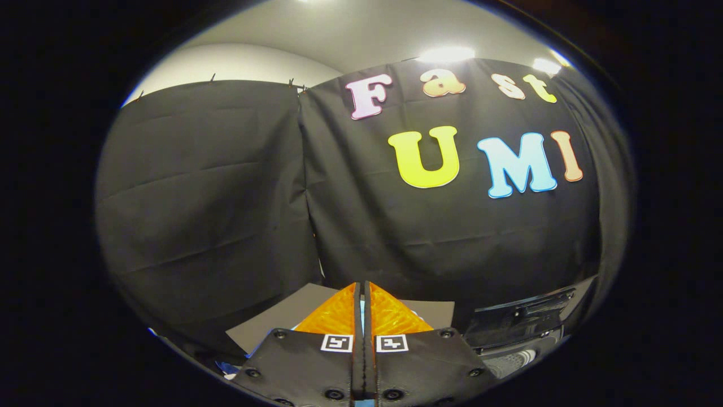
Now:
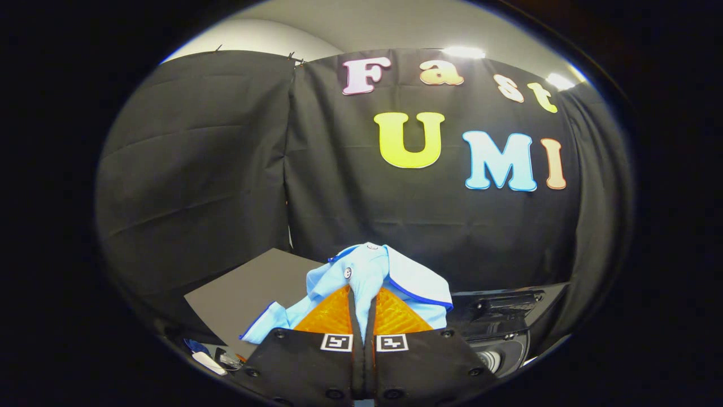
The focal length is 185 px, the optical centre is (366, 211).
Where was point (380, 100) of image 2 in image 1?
[390, 120]
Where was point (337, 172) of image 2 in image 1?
[361, 199]
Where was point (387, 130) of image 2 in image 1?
[403, 152]
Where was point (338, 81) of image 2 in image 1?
[344, 106]
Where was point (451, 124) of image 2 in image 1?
[464, 135]
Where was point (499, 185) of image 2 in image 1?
[521, 190]
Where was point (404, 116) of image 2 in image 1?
[417, 135]
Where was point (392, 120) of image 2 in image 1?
[406, 140]
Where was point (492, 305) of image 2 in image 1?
[529, 311]
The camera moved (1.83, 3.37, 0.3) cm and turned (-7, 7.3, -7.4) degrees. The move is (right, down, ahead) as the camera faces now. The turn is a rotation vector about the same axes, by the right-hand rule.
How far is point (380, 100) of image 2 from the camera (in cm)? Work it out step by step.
In image 1: (390, 120)
Lens distortion: too large to triangulate
Depth by eye ≈ 77.7 cm
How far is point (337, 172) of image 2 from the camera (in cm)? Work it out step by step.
In image 1: (361, 199)
Lens distortion: small
Without the rotation = (361, 199) rotated by (7, -7.3, 7.4) degrees = (340, 174)
Shift in x = 340 - 337 = 3 px, too small to triangulate
Depth by eye ≈ 89.2 cm
